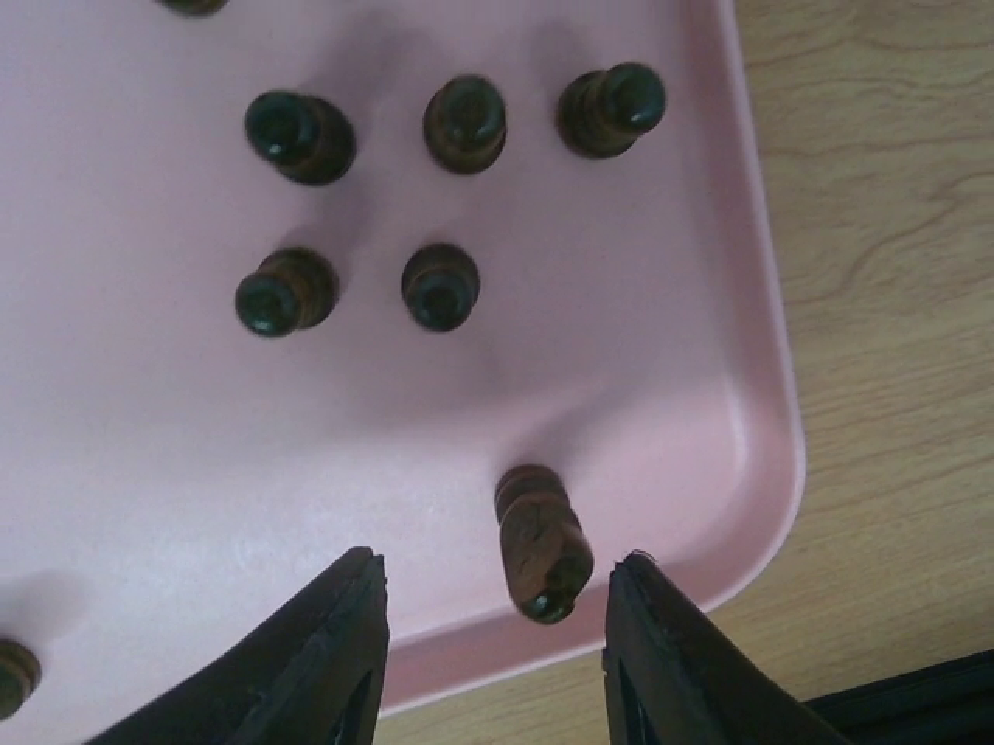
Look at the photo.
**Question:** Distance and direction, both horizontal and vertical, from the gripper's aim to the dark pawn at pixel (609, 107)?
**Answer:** 16 mm right and 68 mm up

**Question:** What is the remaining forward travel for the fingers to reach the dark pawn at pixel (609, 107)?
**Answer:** Roughly 31 mm

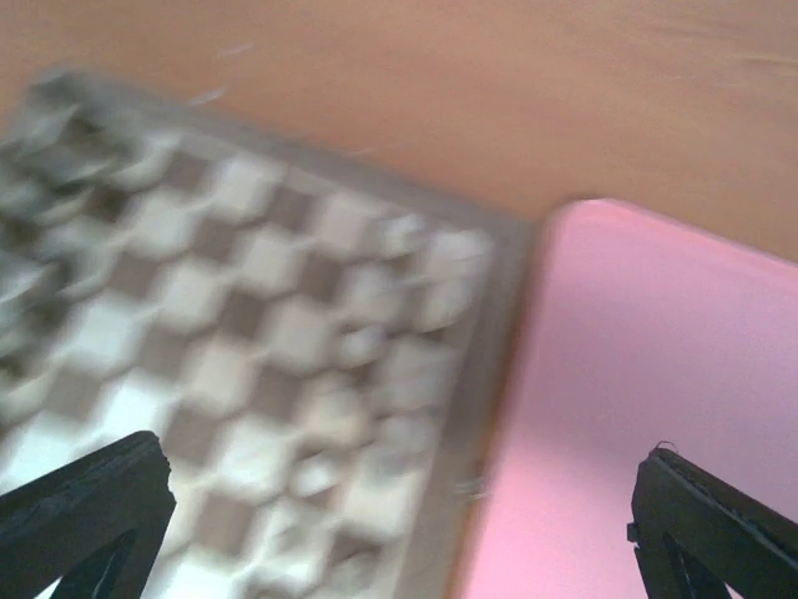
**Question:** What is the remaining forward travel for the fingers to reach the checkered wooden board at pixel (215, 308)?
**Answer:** Roughly 142 mm

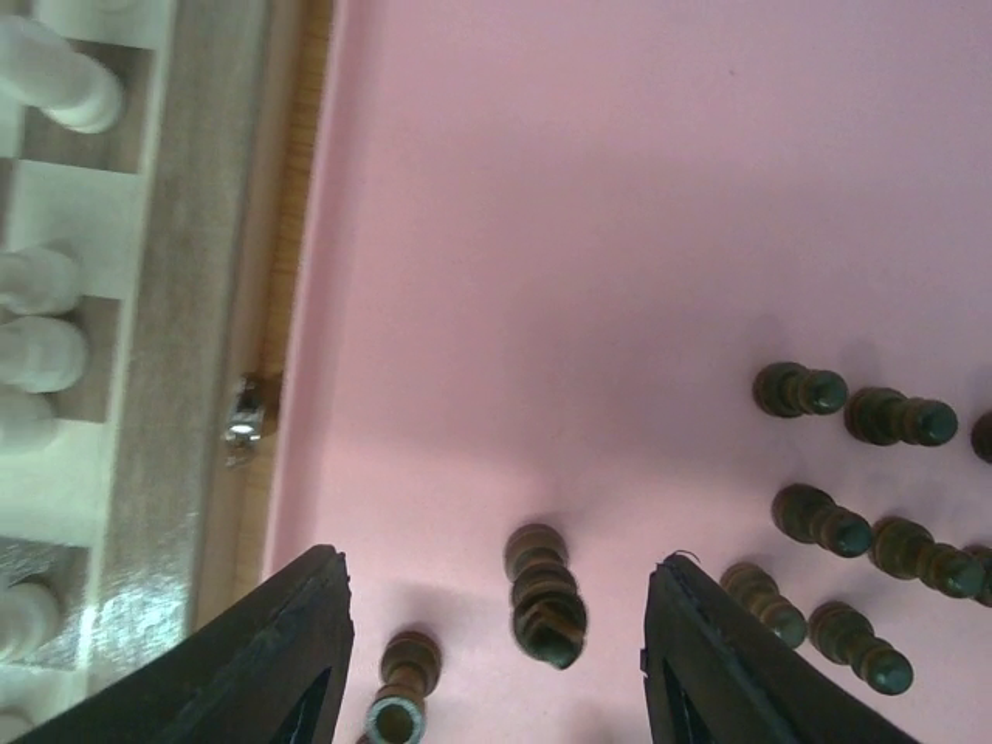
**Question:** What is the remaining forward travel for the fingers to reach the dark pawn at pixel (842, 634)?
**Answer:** Roughly 43 mm

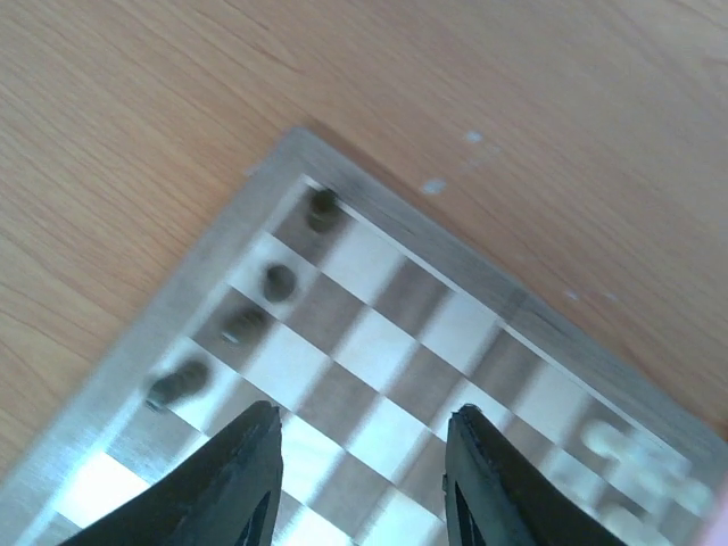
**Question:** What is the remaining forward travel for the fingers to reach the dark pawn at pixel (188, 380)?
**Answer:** Roughly 74 mm

